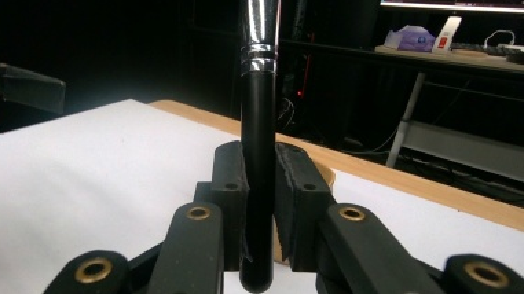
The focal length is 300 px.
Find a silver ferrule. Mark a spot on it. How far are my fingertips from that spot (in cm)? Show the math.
Where the fingertips would meet: pixel (255, 179), depth ≈ 11.2 cm
Silver ferrule: pixel (259, 8), depth ≈ 8.8 cm
Forward = object depth − fingertip depth = 8.8 − 11.2 = -2.4 cm
Right of the fingertips ≈ -0.1 cm
Down from the fingertips ≈ -5.2 cm
Straight-line distance = √(forward² + right² + down²) = √((-2.4)² + (-0.1)² + (-5.2)²) = 5.7 cm
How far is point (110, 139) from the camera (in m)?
0.472
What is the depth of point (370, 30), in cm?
141.9
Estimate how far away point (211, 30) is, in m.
1.355
